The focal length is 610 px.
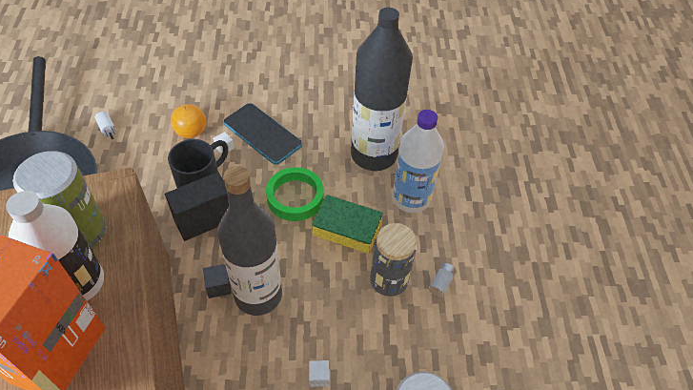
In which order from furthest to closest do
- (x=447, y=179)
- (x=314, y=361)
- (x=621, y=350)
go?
(x=447, y=179)
(x=621, y=350)
(x=314, y=361)

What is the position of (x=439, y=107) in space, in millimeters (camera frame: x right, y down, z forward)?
(186, -175, 1217)

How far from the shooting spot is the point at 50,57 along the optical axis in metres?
1.265

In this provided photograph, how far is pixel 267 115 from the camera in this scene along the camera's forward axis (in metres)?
1.176

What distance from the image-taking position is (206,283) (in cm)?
92.8

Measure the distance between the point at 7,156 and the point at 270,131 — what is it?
0.467 metres

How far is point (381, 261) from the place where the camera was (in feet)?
2.908

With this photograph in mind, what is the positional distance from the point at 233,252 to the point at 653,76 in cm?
99.3

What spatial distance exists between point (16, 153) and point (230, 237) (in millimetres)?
552

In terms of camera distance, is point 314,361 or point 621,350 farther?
point 621,350

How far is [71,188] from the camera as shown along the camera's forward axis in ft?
2.168

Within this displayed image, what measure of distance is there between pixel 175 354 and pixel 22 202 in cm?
34.5

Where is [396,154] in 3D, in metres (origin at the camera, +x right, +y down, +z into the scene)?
(0.090, -0.073, 1.112)

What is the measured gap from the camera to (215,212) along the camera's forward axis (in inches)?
39.29

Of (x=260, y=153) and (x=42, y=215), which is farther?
(x=260, y=153)

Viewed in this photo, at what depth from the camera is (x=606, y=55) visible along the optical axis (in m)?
1.325

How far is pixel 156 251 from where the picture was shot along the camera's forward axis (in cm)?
86.8

